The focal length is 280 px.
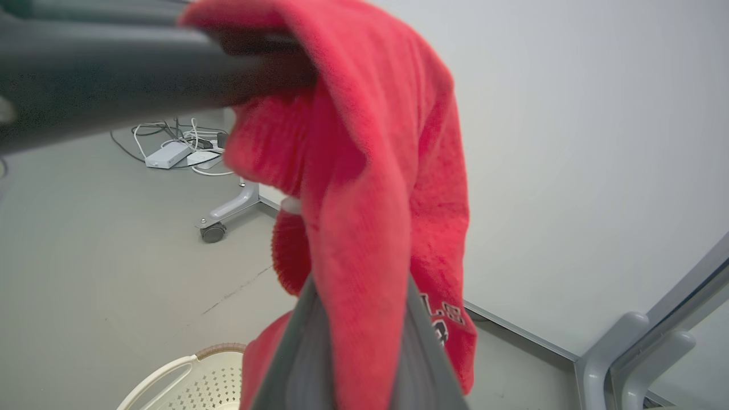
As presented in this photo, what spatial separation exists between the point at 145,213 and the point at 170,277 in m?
0.301

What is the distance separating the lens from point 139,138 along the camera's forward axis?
1224 mm

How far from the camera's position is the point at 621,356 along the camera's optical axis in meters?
0.526

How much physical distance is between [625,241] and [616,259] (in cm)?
3.7

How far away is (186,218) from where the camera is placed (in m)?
0.845

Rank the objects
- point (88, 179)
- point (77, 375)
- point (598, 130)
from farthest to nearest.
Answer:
point (88, 179), point (77, 375), point (598, 130)

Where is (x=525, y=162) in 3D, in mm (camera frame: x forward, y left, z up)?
(480, -286, 71)

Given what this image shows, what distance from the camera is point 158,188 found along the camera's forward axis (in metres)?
0.953

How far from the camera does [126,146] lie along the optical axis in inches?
45.50

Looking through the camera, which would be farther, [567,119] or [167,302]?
[167,302]

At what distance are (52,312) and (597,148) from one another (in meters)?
1.067

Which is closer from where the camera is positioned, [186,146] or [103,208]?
[103,208]

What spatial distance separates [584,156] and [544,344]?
0.426m

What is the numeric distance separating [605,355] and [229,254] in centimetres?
89.5

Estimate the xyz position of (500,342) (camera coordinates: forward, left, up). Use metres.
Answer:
(0.666, -0.340, -0.340)

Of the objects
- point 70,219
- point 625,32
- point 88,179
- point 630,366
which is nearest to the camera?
point 625,32

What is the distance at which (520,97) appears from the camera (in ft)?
1.464

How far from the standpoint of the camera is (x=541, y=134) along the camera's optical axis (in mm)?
452

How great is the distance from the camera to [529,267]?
1.806ft

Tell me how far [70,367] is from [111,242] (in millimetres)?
351

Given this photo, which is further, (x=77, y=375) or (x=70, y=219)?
(x=70, y=219)

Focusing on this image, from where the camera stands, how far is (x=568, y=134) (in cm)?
43.4

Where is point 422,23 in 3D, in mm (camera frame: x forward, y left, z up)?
(473, -105, 312)
